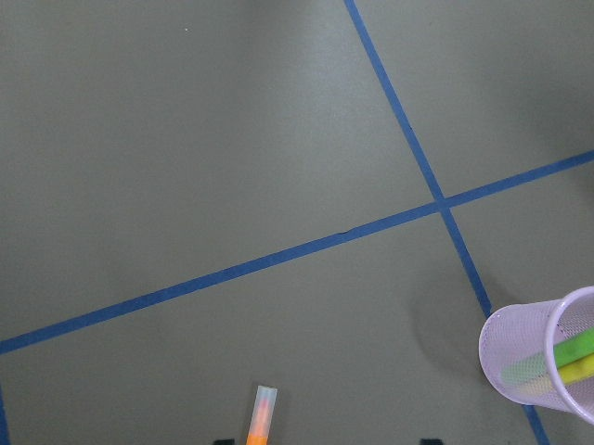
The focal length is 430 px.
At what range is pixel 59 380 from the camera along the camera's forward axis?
0.339 metres

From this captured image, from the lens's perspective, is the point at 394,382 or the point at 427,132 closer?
the point at 394,382

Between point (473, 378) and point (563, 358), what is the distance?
8.0cm

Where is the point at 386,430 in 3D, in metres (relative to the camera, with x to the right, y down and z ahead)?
(0.072, 0.167, 0.347)

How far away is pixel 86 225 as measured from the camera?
1.219ft

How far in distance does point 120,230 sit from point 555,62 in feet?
1.529

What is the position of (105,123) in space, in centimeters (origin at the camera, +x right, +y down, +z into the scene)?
(-17.6, -9.3, 39.6)

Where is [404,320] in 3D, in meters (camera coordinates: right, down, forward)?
(0.092, 0.083, 0.371)

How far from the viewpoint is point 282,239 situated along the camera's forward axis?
38.1cm

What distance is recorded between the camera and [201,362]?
0.350 meters

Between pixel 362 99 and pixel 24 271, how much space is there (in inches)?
13.35

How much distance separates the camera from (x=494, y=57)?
0.446m

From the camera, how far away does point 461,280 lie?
0.384 meters

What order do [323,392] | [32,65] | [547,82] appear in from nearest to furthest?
[323,392]
[32,65]
[547,82]

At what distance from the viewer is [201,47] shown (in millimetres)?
423

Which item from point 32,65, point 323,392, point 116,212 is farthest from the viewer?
point 32,65

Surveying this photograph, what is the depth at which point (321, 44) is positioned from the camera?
435 mm

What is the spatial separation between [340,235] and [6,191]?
0.295 meters

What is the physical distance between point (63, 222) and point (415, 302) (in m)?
0.312

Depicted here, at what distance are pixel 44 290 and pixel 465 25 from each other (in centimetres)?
47.9

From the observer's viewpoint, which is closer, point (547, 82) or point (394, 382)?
point (394, 382)

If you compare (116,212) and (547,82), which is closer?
(116,212)

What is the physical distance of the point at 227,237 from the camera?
0.378 metres
